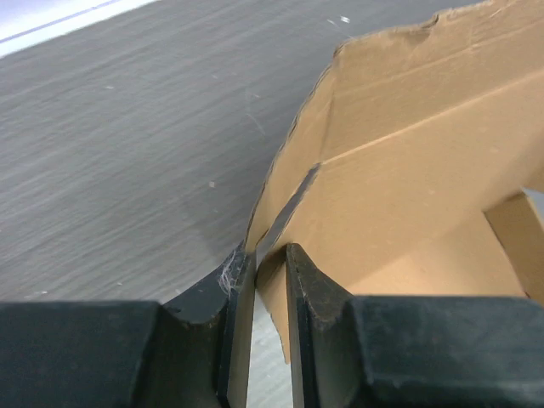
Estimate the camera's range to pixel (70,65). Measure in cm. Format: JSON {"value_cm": 33.7}
